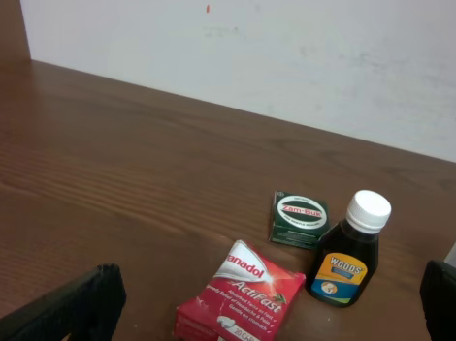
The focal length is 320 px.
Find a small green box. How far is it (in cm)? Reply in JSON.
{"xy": [300, 223], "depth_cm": 33.4}
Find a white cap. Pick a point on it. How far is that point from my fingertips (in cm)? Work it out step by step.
Where the fingertips would meet: pixel (261, 278), depth ≈ 9.5 cm
White cap: pixel (370, 209), depth ≈ 23.2 cm
Forward = object depth - fingertip depth = 23.2 - 9.5 = 13.7 cm
Right of the fingertips ≈ 7.8 cm
Down from the fingertips ≈ -0.3 cm
Distance = √(forward² + right² + down²) = √(13.7² + 7.8² + (-0.3)²) = 15.8 cm
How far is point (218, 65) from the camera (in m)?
0.59
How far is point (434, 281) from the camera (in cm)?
8.9
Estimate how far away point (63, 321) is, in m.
0.07
